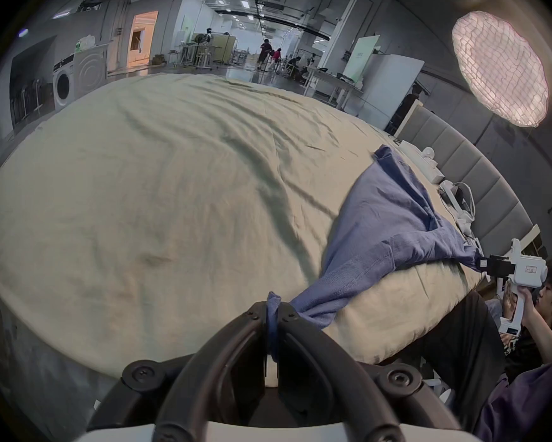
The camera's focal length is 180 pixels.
What's the camera-distance offset of pixel (385, 129) beyond pixel (180, 167)? No need to be exact. Answer: How much farther pixel (385, 129) is than pixel (180, 167) from the camera: 215cm.
What is the distance between the camera and pixel (170, 182)? No need to be exact. Answer: Relative to the camera, pixel (170, 182) sits at a depth of 18cm.
Depth order question: does pixel (135, 170) come after pixel (230, 315) going away from the camera? (yes/no) Answer: Yes.
Need depth of pixel (323, 222) from the camera. No need to be exact. Answer: The distance between the lens and pixel (323, 222) is 22cm.
Is pixel (159, 100) less than 80cm from the camera? (yes/no) Answer: Yes.
Calculate the distance from pixel (385, 129) to pixel (323, 222). No need to be exact. Answer: The 3D distance between pixel (385, 129) and pixel (323, 222) comes to 314cm.
